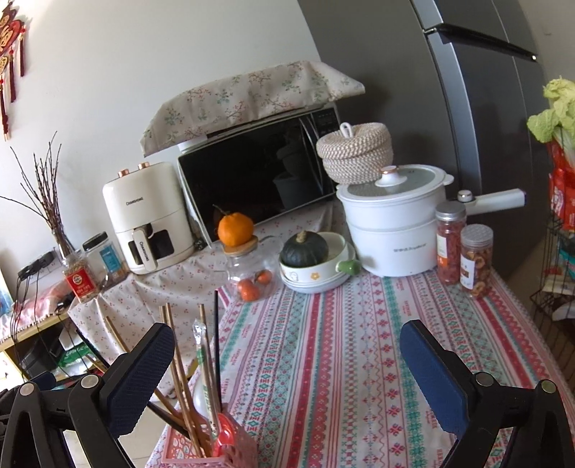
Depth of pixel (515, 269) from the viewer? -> Its depth is about 28.2 in.
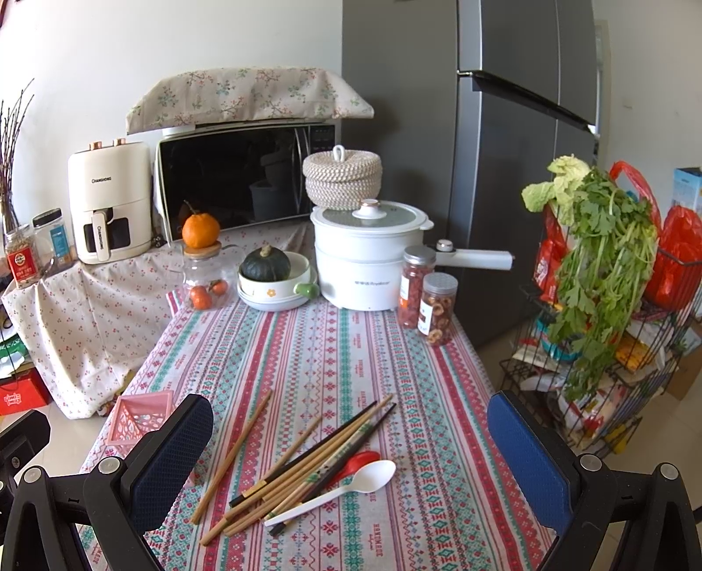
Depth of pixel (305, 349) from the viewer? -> Its depth is about 22.0 in.
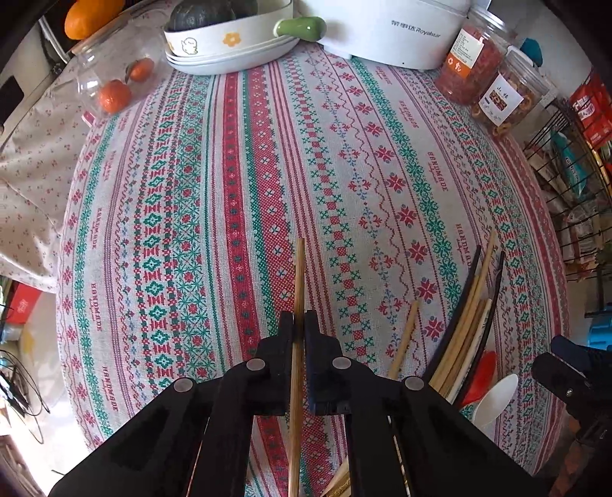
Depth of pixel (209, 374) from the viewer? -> Its depth is about 5.3 in.
